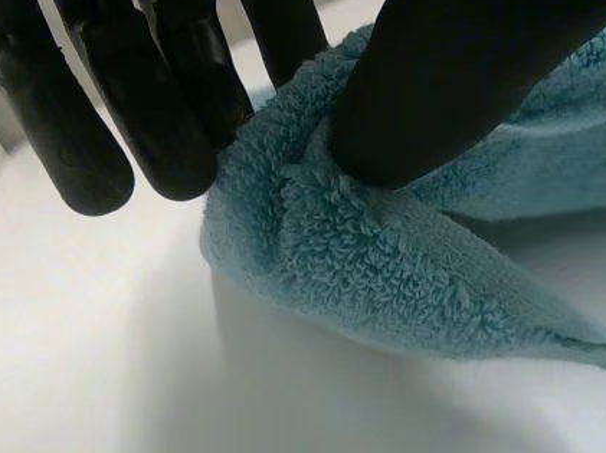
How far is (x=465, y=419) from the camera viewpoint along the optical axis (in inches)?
6.80

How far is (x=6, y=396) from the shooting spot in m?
0.262

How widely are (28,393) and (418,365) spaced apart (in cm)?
18.2

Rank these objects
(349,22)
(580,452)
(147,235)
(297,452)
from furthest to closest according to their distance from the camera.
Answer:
(349,22) → (147,235) → (297,452) → (580,452)

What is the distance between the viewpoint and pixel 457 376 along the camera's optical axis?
18.5cm

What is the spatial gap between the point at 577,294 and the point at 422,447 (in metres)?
0.074

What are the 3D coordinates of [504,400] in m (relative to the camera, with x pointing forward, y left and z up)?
(0.174, -0.059, -0.051)

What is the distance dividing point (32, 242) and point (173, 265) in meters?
0.166

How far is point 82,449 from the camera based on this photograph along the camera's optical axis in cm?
21.5

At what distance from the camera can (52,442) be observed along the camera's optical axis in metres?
0.226

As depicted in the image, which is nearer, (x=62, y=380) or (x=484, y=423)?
(x=484, y=423)

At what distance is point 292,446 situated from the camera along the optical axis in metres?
0.184

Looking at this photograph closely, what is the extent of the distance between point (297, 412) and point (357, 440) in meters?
0.025

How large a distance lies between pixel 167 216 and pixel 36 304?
0.309ft

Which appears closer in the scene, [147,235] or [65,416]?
[65,416]

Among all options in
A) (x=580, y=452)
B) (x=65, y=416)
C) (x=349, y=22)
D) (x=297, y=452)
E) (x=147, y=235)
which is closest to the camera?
(x=580, y=452)

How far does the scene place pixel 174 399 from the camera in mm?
219

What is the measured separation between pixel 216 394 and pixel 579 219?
5.94 inches

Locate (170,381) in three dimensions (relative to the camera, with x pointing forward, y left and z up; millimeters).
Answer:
(228, 54, -63)

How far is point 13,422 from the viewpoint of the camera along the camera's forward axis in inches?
9.66

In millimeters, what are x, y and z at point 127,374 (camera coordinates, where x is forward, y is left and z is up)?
(241, 76, -64)

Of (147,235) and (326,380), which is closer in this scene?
(326,380)

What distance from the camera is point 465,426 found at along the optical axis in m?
0.171
